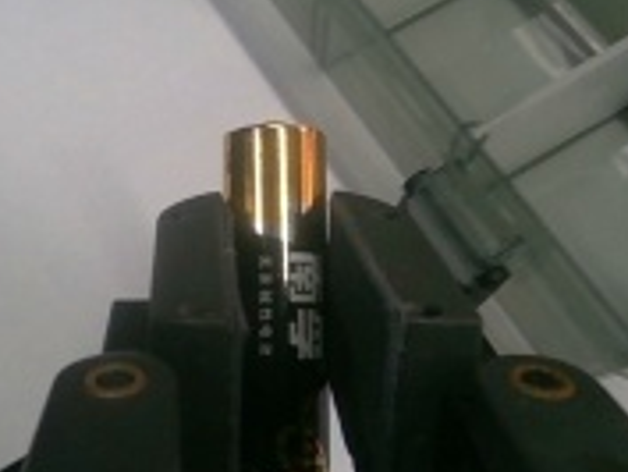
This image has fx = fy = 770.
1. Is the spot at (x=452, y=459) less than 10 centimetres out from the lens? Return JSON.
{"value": true}
